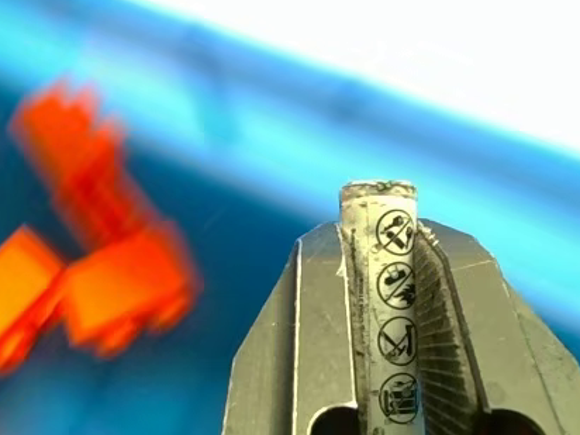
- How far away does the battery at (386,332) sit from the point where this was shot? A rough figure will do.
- About 9 cm
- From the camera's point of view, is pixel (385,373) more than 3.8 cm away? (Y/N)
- Y
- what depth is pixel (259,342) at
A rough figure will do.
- About 7 cm
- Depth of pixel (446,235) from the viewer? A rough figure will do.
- About 9 cm
